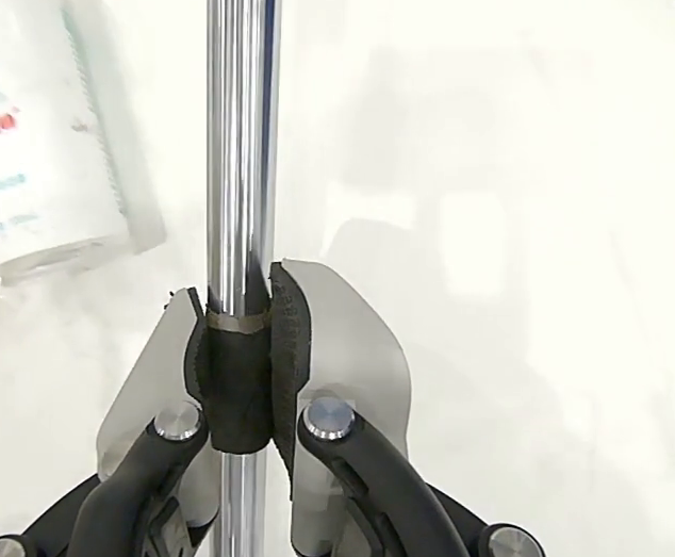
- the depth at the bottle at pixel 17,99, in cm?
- About 13 cm
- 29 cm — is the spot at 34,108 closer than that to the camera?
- Yes
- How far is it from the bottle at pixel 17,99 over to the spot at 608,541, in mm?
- About 213 mm
